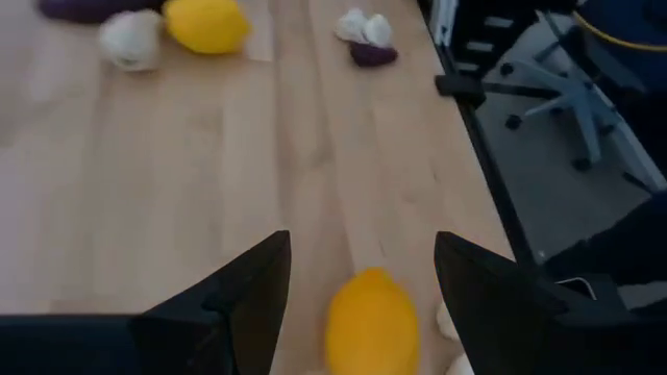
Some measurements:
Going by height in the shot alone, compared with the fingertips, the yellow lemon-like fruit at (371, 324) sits lower.
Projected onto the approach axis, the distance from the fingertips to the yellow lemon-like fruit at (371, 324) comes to 2.1in.
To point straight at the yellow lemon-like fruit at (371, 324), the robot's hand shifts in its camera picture down.
